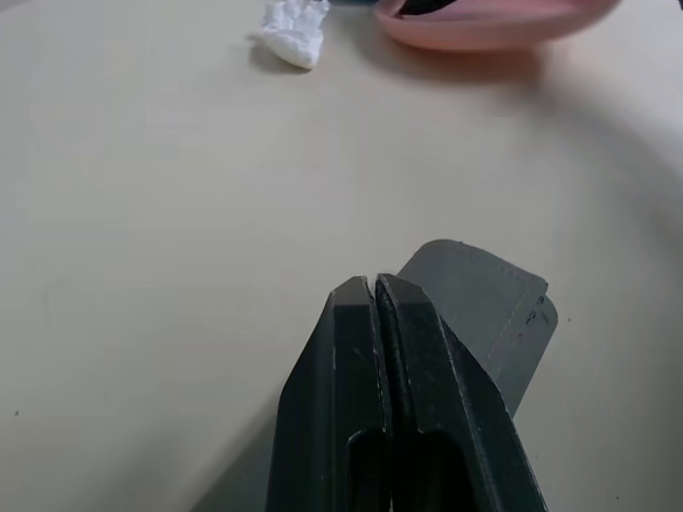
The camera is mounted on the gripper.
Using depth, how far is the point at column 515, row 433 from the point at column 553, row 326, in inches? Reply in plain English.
They're about 5.2 in apart.
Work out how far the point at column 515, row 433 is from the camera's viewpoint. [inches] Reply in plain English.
Maybe 2.4 in.
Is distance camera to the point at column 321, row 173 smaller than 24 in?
Yes
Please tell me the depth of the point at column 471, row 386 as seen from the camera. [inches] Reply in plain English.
Estimated at 2.6 in.
